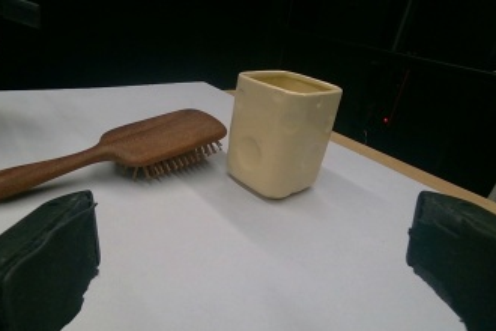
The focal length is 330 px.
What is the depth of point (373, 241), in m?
0.28
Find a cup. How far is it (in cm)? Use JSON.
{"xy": [286, 103], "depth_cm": 27.2}
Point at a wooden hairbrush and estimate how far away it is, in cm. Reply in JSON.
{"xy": [166, 142], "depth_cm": 32.0}
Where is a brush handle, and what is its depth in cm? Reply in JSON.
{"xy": [5, 184], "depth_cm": 26.3}
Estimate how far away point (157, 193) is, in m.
0.31
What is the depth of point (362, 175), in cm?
40.8
